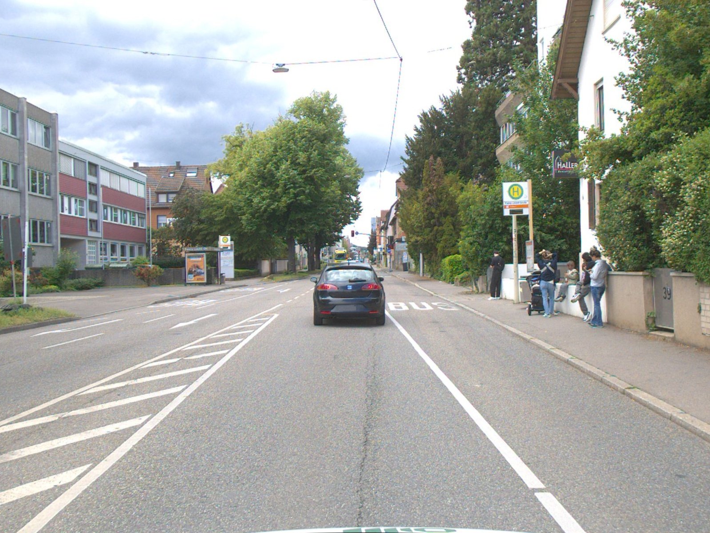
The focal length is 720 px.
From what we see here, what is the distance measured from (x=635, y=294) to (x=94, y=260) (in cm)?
5626

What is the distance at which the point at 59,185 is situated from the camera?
51.8 m

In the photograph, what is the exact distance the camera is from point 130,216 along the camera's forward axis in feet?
233

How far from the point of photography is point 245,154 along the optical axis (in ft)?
229

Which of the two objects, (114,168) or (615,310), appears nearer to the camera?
(615,310)

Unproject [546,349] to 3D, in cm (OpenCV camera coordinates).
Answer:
(317, 131, 1180)

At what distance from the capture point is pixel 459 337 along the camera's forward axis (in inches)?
534

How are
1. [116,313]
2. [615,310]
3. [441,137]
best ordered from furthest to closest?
1. [441,137]
2. [116,313]
3. [615,310]

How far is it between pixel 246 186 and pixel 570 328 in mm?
58812

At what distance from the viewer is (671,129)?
500 inches

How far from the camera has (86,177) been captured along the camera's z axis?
60053mm

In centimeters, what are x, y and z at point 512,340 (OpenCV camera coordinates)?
(290, 129, 1316)

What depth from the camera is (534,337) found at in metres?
13.3

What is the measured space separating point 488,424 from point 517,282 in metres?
16.7

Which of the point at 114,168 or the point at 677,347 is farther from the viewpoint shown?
the point at 114,168

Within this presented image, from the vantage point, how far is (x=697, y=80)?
476 inches

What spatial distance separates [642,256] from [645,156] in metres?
1.86

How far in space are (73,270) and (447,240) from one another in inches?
1068

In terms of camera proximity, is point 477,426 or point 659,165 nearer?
point 477,426

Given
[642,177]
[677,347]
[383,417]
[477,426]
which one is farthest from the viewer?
[642,177]

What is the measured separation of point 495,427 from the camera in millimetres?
6260

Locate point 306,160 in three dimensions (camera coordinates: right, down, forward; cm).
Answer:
(-453, -949, 6695)

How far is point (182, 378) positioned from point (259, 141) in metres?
64.2
